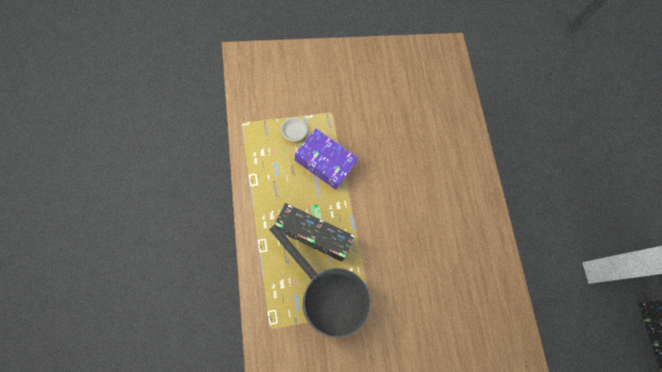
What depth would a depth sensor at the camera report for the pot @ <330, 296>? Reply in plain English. About 1.19 metres from the camera.
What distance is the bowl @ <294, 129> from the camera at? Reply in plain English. It's roughly 1.33 metres from the lens.
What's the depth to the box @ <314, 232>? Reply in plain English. Close to 1.17 metres.
